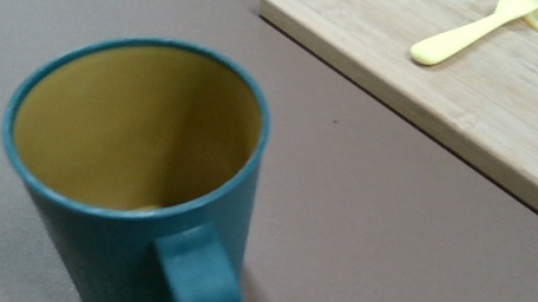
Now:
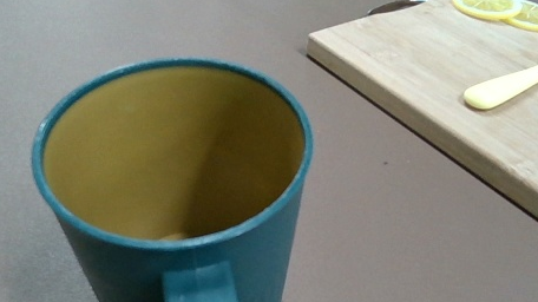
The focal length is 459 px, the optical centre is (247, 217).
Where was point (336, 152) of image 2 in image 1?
[287, 113]
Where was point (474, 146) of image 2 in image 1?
[419, 102]
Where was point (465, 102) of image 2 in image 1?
[412, 58]
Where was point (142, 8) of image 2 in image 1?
out of view
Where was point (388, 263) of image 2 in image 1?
[335, 218]
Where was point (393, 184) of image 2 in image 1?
[342, 142]
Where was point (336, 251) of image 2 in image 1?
[286, 209]
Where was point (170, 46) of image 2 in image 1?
[121, 11]
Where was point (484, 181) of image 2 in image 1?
[429, 135]
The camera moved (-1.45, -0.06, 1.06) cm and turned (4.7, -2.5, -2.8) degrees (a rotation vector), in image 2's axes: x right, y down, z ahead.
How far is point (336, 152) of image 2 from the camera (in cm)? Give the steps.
Same point in image 1: (287, 113)
Lens distortion: small
Corrected for the turn = (287, 113) rotated by (-4.7, 2.5, 2.8) degrees = (311, 154)
Parallax in x = 311 − 336 = -25 px
Pixels from centre = 311 − 247 = 64 px
Depth = (focal length × move right − pixels from centre × move ahead) ÷ parallax = (459 × (-1.45) − 64 × 1.06) ÷ (-25) = (-665.55 − 67.84) ÷ (-25) = -733.39 ÷ (-25) = 29.3 cm
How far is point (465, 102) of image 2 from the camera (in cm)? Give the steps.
Same point in image 1: (412, 58)
Lens distortion: small
Corrected for the turn = (412, 58) rotated by (-4.7, 2.5, 2.8) degrees = (437, 105)
Parallax in x = 437 − 465 = -28 px
Pixels from centre = 437 − 247 = 190 px
Depth = (focal length × move right − pixels from centre × move ahead) ÷ parallax = (459 × (-1.45) − 190 × 1.06) ÷ (-28) = (-665.55 − 201.4) ÷ (-28) = -866.95 ÷ (-28) = 31.0 cm
